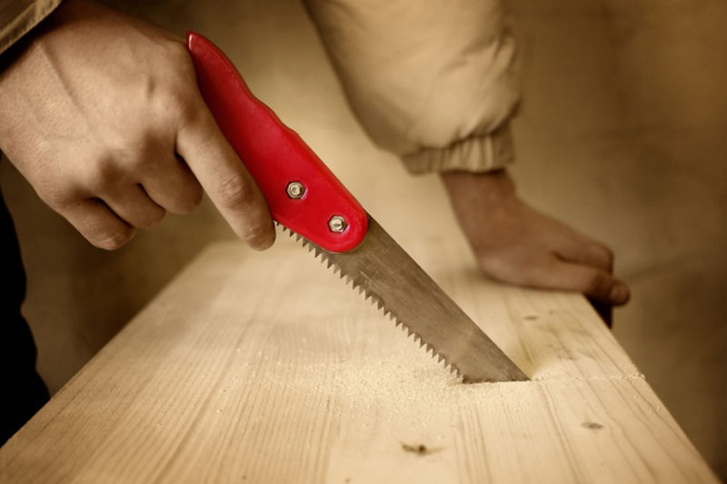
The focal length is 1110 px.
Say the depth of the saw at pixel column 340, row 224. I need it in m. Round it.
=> 0.54 meters
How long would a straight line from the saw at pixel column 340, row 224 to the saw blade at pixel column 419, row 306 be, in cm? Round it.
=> 6 centimeters
